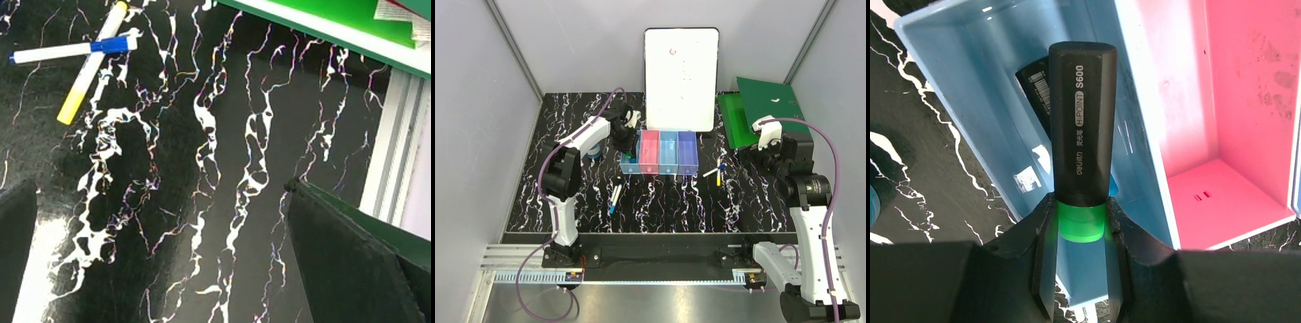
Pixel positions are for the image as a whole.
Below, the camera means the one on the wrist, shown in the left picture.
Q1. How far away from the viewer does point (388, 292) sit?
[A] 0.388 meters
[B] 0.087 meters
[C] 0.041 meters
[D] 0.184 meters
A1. B

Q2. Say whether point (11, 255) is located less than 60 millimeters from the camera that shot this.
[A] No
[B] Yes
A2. A

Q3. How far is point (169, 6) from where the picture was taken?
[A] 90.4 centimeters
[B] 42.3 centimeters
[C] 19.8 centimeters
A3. B

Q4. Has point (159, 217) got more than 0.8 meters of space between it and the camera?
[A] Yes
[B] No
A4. B

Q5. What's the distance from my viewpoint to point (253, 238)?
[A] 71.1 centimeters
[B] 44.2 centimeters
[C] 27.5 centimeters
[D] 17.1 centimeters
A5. B

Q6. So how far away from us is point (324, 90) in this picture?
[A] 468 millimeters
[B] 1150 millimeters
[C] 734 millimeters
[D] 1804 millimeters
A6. A

